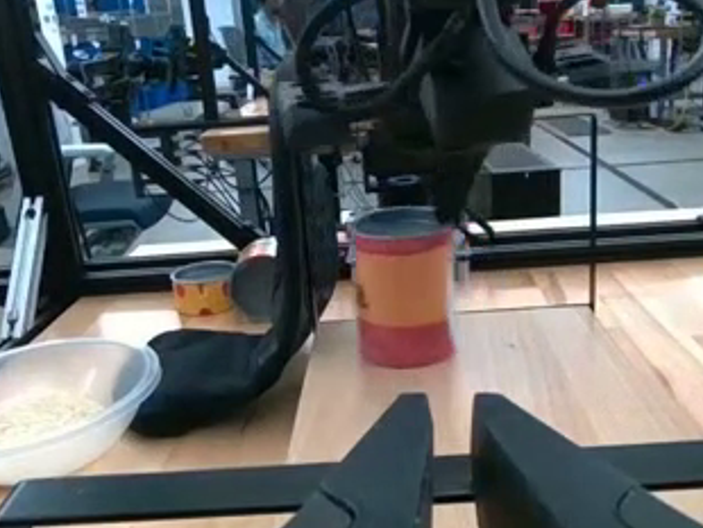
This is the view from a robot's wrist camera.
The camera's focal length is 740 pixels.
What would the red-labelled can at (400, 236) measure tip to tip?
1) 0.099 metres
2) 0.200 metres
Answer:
1)
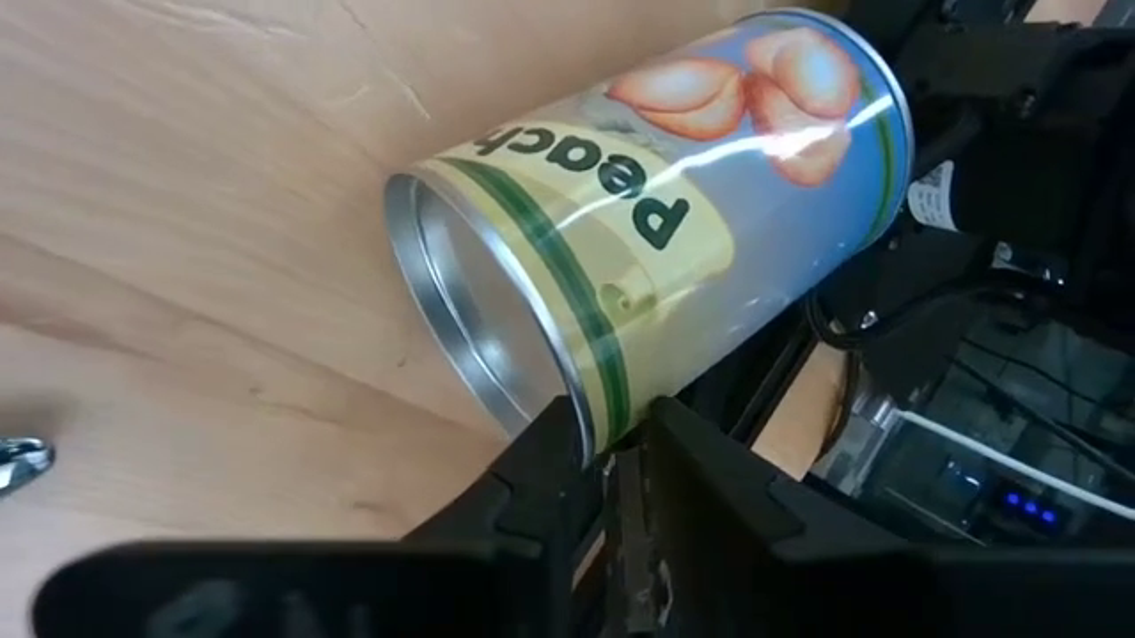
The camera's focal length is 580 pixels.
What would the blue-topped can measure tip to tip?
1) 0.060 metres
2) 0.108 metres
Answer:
2)
